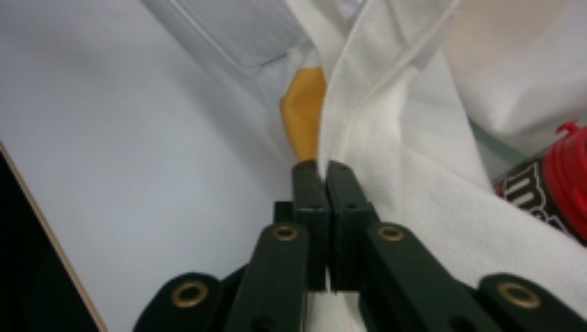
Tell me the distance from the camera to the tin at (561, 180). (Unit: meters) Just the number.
0.12

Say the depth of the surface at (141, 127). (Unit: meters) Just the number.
0.17

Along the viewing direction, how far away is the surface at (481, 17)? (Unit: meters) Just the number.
0.17

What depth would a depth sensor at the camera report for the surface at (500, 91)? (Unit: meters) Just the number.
0.19

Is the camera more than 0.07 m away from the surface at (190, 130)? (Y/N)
Y

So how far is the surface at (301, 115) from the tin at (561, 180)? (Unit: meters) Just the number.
0.12

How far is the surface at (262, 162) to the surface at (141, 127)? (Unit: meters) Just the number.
0.07

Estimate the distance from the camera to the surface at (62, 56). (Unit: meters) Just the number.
0.18

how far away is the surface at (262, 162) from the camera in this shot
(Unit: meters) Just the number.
0.17

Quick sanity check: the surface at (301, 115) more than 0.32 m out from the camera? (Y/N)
N

